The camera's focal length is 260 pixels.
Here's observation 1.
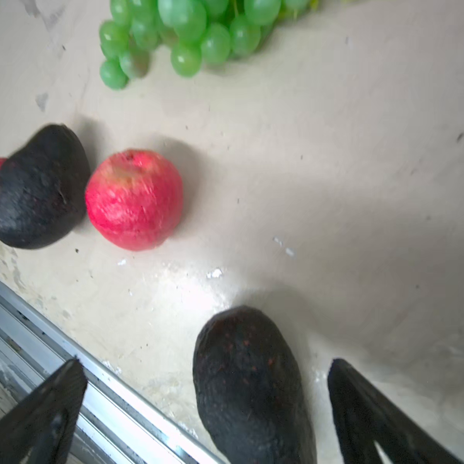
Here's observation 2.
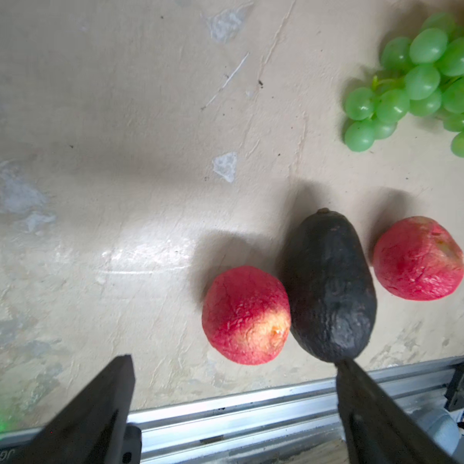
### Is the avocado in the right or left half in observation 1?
left

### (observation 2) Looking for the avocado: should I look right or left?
right

